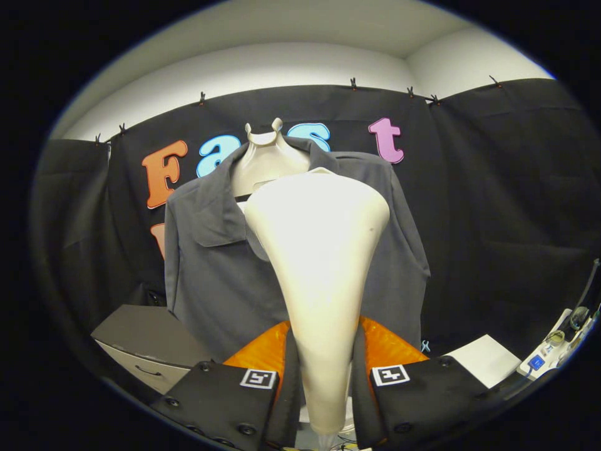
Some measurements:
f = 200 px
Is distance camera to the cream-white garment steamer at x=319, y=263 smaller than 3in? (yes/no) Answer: no
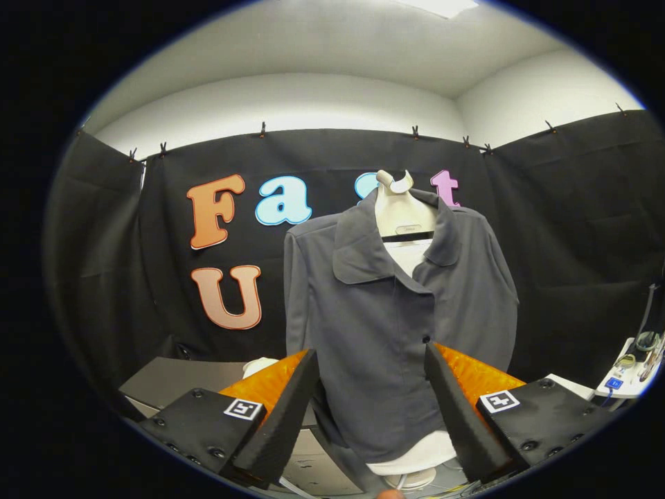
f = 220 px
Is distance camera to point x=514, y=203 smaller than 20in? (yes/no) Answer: no
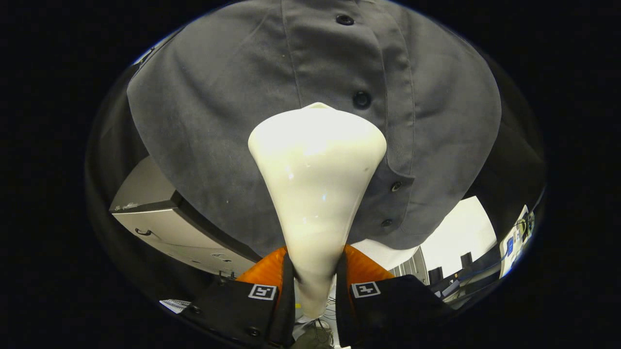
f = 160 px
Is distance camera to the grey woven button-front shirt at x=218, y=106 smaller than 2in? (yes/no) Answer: no
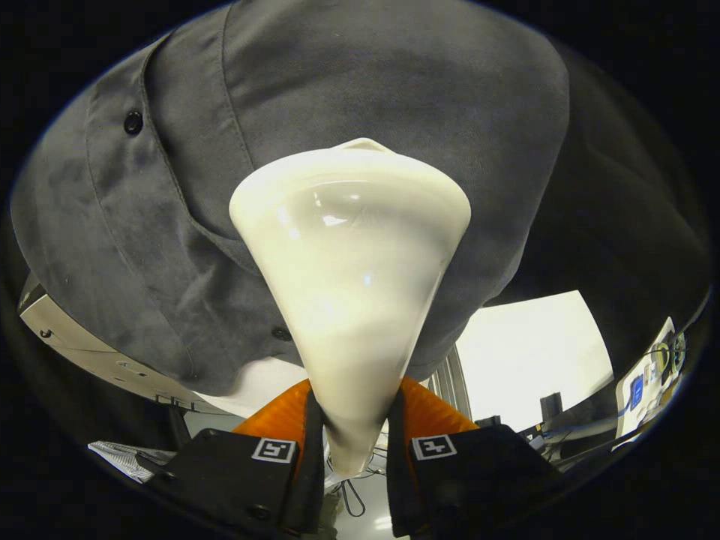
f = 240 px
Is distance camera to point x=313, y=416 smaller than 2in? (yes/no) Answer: no
